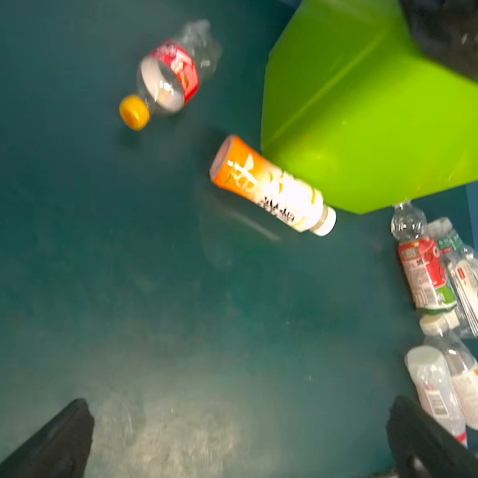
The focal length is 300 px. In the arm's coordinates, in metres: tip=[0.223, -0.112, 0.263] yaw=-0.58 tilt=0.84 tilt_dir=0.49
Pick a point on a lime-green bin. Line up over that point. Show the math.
Lime-green bin: at (385, 128)
Going straight down, the gripper lands at: (122, 345)
Error right in the picture ≈ 0.219 m
Error up in the picture ≈ 0.203 m
Picture right, in the arm's axes = (cos(yaw), sin(yaw)) = (cos(-0.58), sin(-0.58)) = (0.836, -0.548)
Picture up, in the arm's axes = (-sin(yaw), cos(yaw)) = (0.548, 0.836)
Move = error right × picture right + error up × picture up = 0.219 × (0.836, -0.548) + 0.203 × (0.548, 0.836) = (0.294, 0.050) m
New position = tip + move = (0.223, -0.112) + (0.294, 0.050) = (0.517, -0.062) m
Distance to move = √(0.294² + 0.050²) = 0.298 m
Lined up before the move (within 0.02 m)? 0.298 ≥ 0.02, so no
